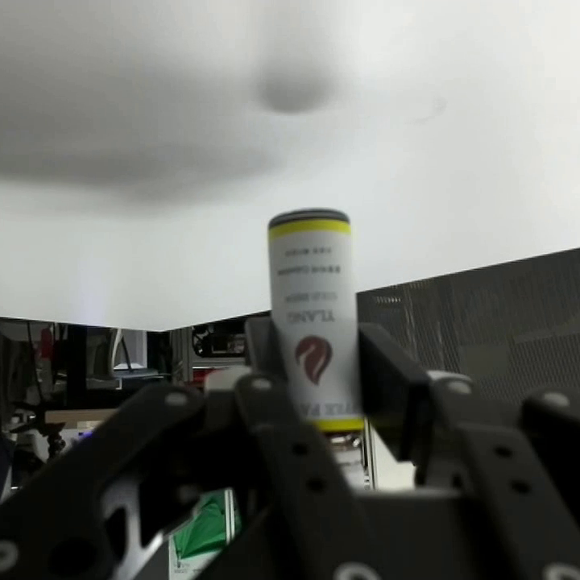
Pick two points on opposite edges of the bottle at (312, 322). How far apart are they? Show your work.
True size: about 2.2 cm
Endpoints: (273, 325), (356, 319)
Size in the image = sqrt((356 - 273)^2 + (325 - 319)^2) = 83 px
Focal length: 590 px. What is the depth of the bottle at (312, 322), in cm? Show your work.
Depth = focal length * true size / size in the image = 590 * 2.2 / 83 = 15.6 cm
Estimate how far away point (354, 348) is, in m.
0.159
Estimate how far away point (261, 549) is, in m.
0.082
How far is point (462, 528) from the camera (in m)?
0.090
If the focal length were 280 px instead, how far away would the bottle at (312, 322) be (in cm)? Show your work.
Depth = focal length * true size / size in the image = 280 * 2.2 / 83 = 7.4 cm
